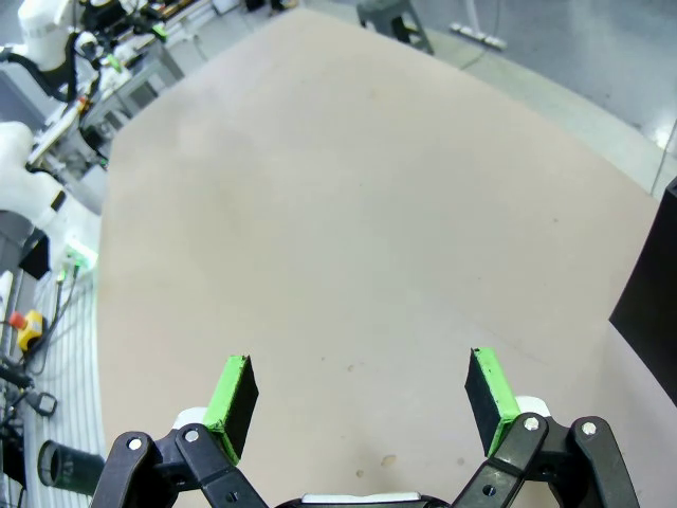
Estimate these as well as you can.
The real-world distance between pixel (626,287) and pixel (312,127) is approximately 41.9cm.
Of pixel (21,332) and pixel (312,127), the lower depth value goes to pixel (312,127).
The distance between the lens and pixel (626,287) is 19.5cm.
The camera's distance to pixel (442,357) comes out to 27.3cm.
The estimated distance from pixel (21,332) to pixel (202,460) is 100.9cm.
